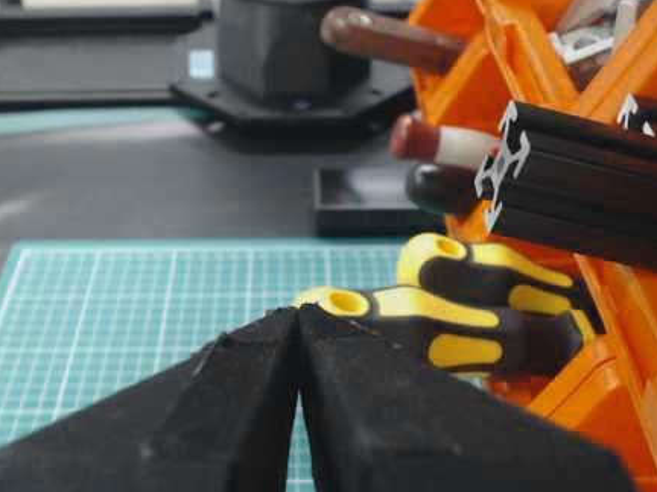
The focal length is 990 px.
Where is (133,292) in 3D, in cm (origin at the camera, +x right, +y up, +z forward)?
(-11.8, -2.8, 59.2)

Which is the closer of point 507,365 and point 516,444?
point 516,444

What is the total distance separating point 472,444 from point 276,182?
610mm

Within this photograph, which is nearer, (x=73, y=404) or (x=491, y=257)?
(x=73, y=404)

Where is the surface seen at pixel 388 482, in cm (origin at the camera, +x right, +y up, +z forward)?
(0.5, -2.0, 8.4)

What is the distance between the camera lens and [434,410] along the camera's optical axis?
101 millimetres

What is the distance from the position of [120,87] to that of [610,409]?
24.54 inches

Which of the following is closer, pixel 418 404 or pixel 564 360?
pixel 418 404

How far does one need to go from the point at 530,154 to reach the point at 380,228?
1.512ft

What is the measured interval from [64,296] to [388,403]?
51.1cm

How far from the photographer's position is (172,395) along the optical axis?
0.345ft

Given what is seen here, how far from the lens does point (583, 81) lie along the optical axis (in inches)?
10.95

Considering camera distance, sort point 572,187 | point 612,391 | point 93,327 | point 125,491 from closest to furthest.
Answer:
point 125,491, point 572,187, point 612,391, point 93,327

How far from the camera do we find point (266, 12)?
0.716m

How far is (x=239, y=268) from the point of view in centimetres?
61.3

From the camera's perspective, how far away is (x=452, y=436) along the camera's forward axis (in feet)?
0.304

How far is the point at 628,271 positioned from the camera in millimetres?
196

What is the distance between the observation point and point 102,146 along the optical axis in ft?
2.415

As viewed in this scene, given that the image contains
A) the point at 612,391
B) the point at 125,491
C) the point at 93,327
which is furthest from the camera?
the point at 93,327

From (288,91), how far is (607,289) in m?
0.573

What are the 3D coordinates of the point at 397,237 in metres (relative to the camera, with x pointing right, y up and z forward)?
(0.044, 0.005, 0.639)

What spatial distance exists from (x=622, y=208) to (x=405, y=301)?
109mm

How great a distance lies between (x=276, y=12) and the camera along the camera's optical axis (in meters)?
0.714
